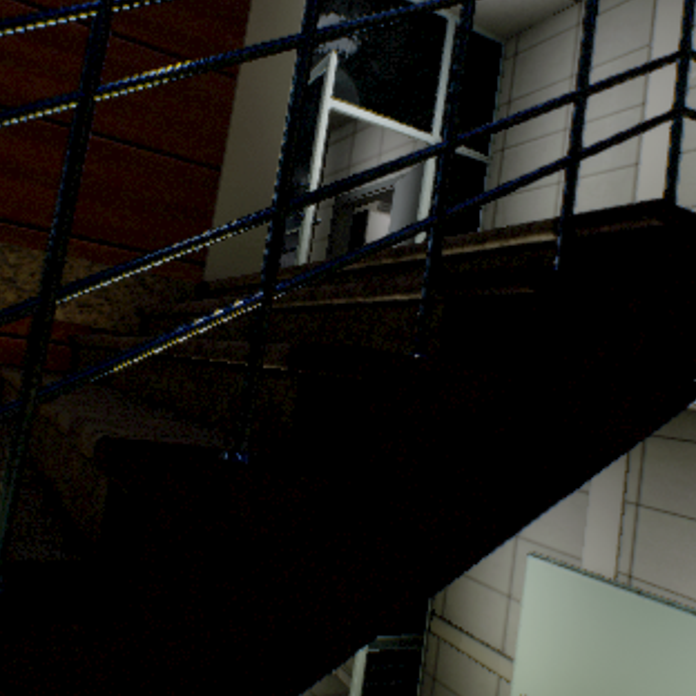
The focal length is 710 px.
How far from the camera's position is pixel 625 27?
5.72m

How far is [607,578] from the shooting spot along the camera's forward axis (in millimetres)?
5028

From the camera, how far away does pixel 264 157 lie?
3.72m

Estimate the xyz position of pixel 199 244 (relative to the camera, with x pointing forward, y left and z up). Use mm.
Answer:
(938, 197, 140)

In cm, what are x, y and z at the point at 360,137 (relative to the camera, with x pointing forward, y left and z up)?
(959, -16, 290)

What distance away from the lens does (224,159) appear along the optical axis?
3.62 meters

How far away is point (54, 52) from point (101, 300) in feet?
3.83

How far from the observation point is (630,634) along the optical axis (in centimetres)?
477

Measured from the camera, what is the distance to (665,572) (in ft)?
15.7

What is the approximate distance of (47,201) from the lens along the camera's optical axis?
10.7 feet

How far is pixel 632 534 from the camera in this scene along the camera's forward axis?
5.03 m

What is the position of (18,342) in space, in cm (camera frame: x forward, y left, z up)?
(321, 148, 4)

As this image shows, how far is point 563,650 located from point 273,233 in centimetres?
503

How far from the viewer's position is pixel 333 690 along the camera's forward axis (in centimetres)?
760
